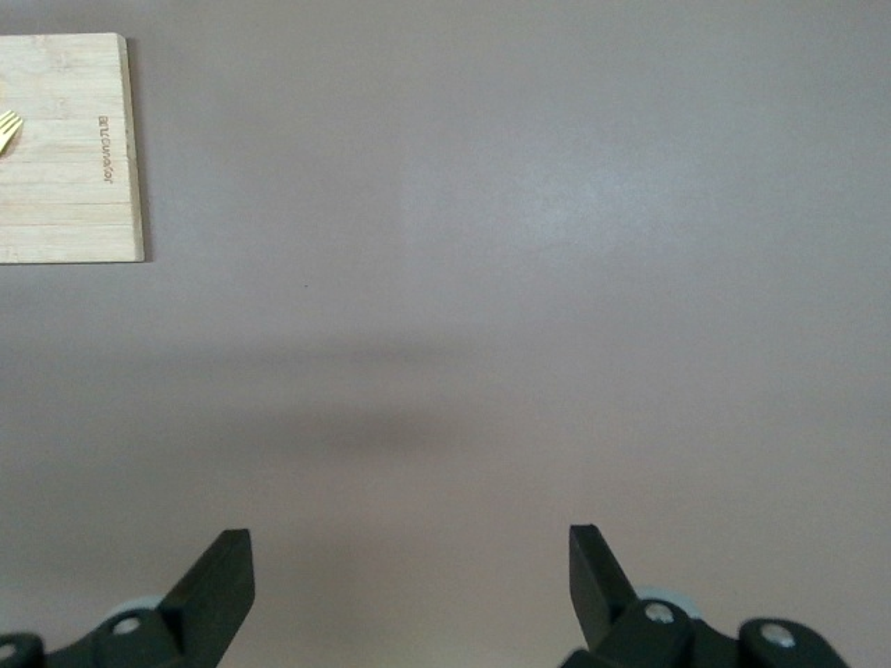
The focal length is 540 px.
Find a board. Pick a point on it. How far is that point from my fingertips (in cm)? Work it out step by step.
Where the fingertips would meet: pixel (413, 532), depth ~ 16.4 cm
Board: pixel (70, 174), depth ~ 58.7 cm
Forward = object depth - fingertip depth = 58.7 - 16.4 = 42.3 cm
Right of the fingertips ~ -40.6 cm
Down from the fingertips ~ -23.8 cm
Total distance = sqrt(forward**2 + right**2 + down**2) = sqrt(42.3**2 + (-40.6)**2 + (-23.8)**2) = 63.3 cm
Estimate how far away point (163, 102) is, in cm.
58.7
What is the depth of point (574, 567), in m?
0.155
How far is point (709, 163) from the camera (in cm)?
56.1
